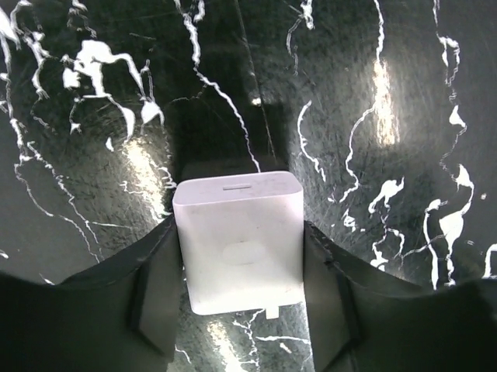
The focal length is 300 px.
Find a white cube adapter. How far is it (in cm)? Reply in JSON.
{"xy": [241, 222], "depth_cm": 12.1}
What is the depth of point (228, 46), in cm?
12.8
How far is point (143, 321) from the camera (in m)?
0.07
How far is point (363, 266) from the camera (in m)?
0.09
